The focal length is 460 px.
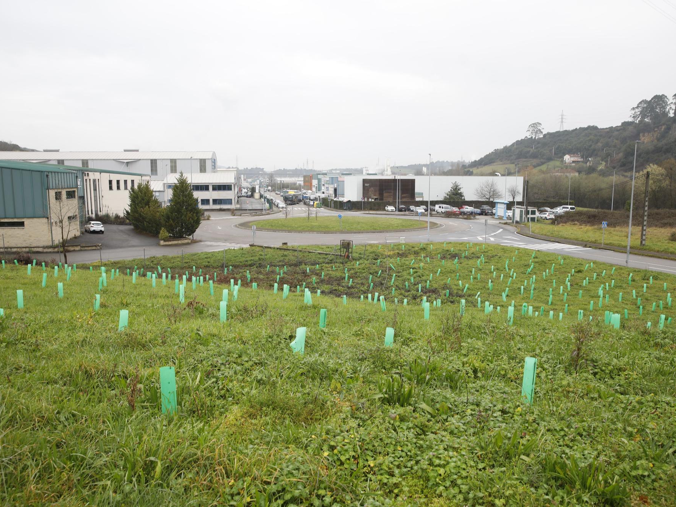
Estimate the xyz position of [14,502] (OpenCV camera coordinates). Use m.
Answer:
(-2.25, 1.73, 3.18)

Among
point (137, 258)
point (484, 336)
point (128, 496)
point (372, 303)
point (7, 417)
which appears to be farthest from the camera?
point (137, 258)

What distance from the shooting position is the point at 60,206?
33737mm

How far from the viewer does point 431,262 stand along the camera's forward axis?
27.6 metres

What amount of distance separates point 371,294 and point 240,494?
13998 millimetres

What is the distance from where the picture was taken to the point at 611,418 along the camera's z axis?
16.8 ft

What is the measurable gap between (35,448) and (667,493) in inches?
205

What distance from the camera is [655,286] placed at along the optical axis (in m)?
21.7

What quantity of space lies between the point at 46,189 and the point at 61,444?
116 ft

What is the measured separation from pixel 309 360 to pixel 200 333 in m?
2.27

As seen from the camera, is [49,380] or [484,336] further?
[484,336]

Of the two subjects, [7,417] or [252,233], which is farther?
[252,233]

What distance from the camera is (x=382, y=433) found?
460 centimetres

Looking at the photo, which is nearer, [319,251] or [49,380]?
[49,380]

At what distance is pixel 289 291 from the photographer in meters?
19.2

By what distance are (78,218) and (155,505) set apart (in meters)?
41.9

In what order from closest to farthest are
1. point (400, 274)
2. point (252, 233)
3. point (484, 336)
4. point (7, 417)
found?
point (7, 417)
point (484, 336)
point (400, 274)
point (252, 233)

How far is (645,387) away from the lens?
6332mm

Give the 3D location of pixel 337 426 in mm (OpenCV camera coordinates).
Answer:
(-8, 1778, 4699)

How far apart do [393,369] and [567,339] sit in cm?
410

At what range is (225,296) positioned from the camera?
35.5 feet

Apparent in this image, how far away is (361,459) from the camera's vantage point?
4.18 metres

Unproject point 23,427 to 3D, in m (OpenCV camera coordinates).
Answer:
(-2.86, 1.58, 4.16)
